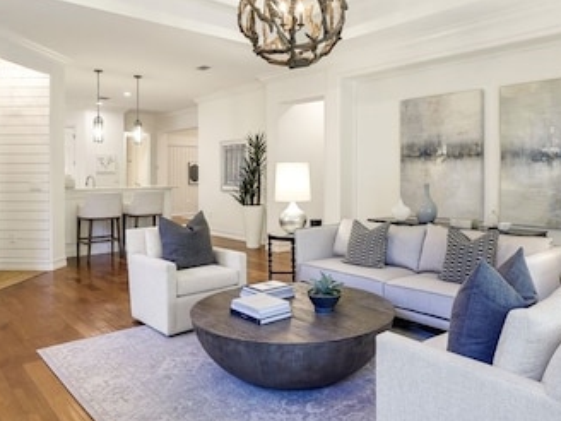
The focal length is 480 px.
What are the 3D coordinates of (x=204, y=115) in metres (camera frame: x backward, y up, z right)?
(-9.60, 1.94, -1.50)

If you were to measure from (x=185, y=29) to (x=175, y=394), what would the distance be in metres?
3.66

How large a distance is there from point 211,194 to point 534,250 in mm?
6831

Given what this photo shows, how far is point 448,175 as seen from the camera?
17.0ft

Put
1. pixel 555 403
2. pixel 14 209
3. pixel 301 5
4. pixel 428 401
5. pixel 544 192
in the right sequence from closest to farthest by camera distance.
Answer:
pixel 555 403, pixel 428 401, pixel 301 5, pixel 544 192, pixel 14 209

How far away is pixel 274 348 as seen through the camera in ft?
8.58

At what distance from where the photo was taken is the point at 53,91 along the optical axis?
6.30m

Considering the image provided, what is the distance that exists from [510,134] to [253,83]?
4600mm

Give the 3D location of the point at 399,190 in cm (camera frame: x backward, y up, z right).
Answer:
(-578, 26, 147)

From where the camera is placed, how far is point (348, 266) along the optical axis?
14.3ft

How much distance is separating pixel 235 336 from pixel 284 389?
0.45m

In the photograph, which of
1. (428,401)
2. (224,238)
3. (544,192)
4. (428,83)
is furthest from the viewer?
(224,238)

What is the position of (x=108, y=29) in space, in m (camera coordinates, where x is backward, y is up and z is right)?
(-5.04, 1.92, -1.80)

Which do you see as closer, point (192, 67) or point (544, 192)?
point (544, 192)

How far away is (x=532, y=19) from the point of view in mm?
4118

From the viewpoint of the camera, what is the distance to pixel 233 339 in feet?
8.82

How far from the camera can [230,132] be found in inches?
352

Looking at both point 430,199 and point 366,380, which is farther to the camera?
point 430,199

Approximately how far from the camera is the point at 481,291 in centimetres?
191

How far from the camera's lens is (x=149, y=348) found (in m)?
3.63

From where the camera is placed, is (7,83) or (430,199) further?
(7,83)

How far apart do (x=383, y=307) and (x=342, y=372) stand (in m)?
0.55

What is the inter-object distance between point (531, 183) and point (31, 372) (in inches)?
173
